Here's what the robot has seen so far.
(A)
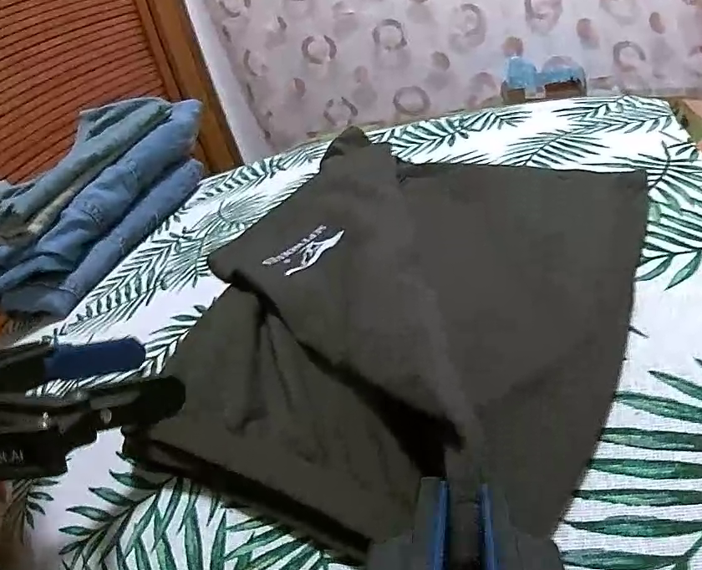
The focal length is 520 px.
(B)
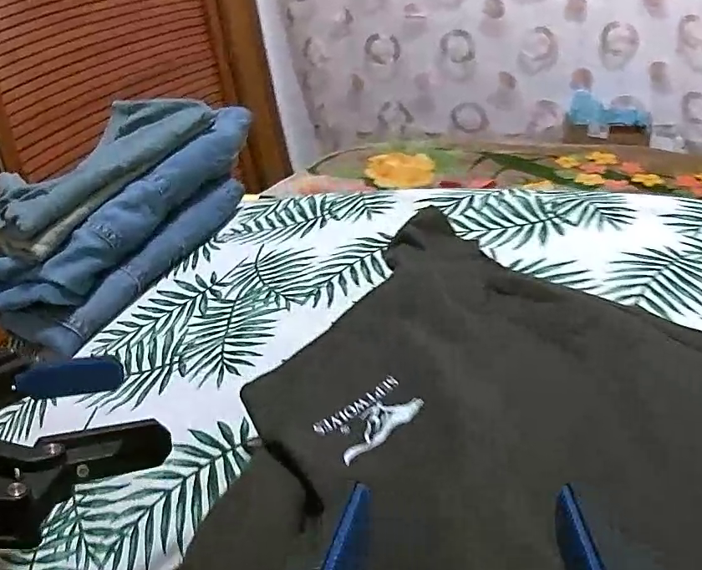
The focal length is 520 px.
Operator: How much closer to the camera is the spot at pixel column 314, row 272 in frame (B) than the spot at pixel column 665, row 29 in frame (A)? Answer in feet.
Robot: 3.8ft
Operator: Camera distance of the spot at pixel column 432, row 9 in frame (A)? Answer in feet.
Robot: 6.0ft
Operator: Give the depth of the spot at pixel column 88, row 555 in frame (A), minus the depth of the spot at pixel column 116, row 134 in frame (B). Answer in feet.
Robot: -1.0ft
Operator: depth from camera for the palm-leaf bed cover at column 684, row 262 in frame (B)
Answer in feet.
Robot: 0.9ft
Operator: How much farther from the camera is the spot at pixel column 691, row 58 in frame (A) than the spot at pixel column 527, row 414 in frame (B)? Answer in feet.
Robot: 4.3ft
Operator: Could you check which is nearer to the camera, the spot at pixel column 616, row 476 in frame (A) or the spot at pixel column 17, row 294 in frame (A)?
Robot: The spot at pixel column 616, row 476 in frame (A)
